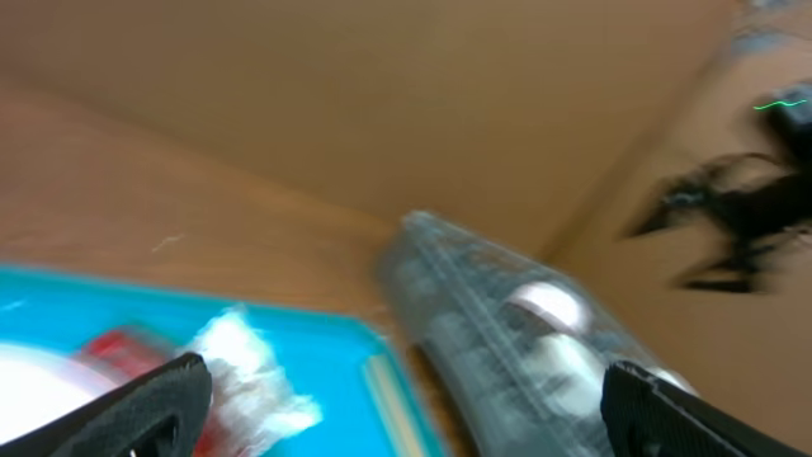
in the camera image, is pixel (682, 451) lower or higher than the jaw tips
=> lower
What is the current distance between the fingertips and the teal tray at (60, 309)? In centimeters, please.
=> 28.6
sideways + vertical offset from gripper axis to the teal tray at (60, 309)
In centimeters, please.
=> left: 22.8, then down: 9.3
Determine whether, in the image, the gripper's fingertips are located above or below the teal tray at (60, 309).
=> below
